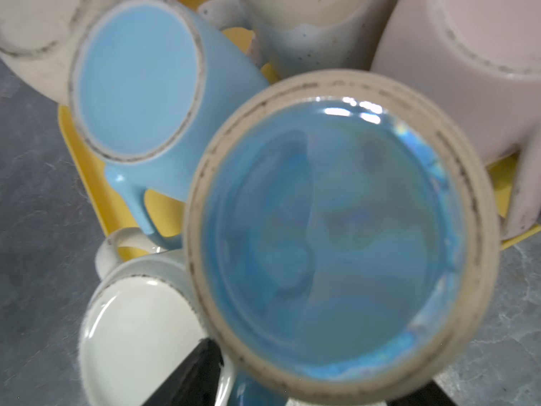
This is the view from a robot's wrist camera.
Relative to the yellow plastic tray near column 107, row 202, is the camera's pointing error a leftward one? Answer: no
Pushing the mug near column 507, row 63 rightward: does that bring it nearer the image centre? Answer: no
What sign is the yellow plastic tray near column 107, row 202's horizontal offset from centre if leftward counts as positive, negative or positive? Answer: positive
